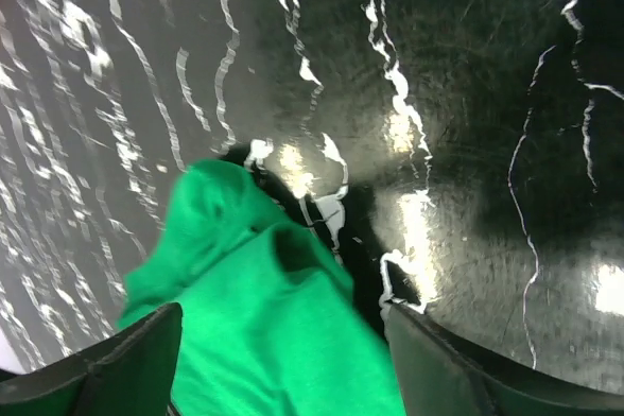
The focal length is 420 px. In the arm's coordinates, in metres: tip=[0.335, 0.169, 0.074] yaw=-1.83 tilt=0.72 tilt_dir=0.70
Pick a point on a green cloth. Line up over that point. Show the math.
Green cloth: at (286, 390)
Going straight down, the gripper lands at: (367, 246)
Gap right in the picture ≈ -0.034 m
Gap up in the picture ≈ -0.093 m
Picture right, in the arm's axes = (cos(yaw), sin(yaw)) = (cos(-1.83), sin(-1.83)) = (-0.256, -0.967)
Picture up, in the arm's axes = (-sin(yaw), cos(yaw)) = (0.967, -0.256)
Move = gap right × picture right + gap up × picture up = -0.034 × (-0.256, -0.967) + (-0.093) × (0.967, -0.256) = (-0.081, 0.057) m
Target = tip + move = (0.335, 0.169) + (-0.081, 0.057) = (0.254, 0.226) m
Distance to move = √((-0.081)² + 0.057²) = 0.099 m
Lined up before the move (within 0.02 m)? 0.099 ≥ 0.02, so no
